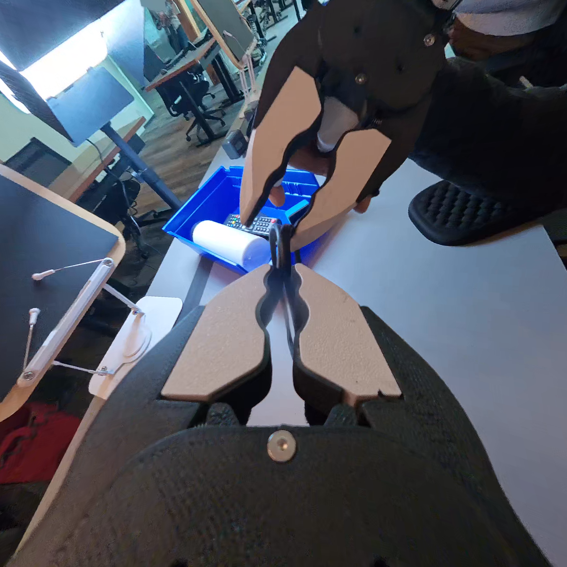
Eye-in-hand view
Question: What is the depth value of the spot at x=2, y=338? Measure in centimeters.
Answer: 32.5

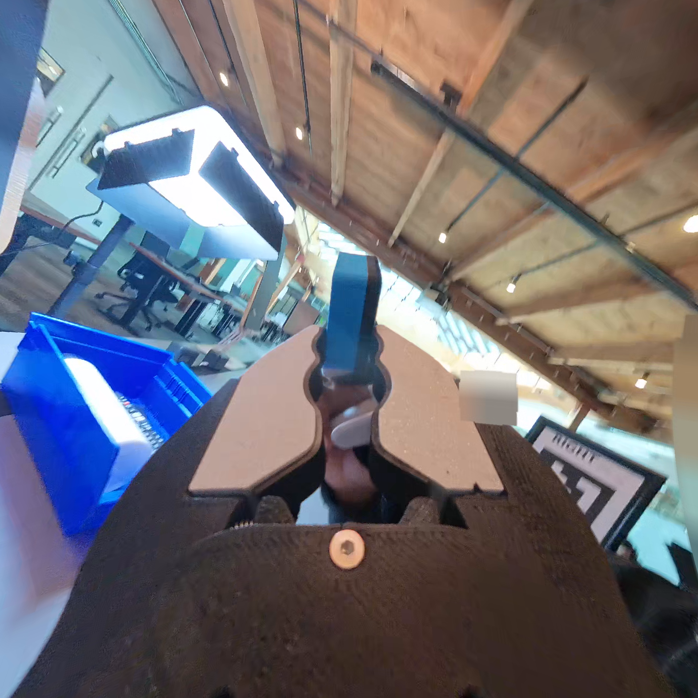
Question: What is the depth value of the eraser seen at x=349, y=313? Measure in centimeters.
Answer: 12.5

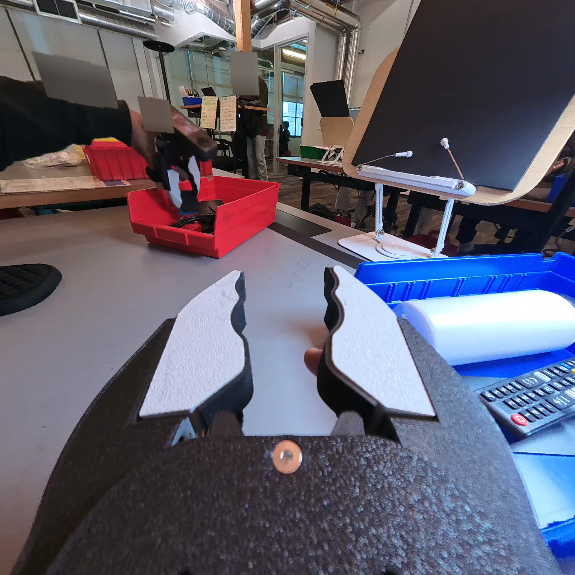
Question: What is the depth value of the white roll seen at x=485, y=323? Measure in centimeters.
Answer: 23.6

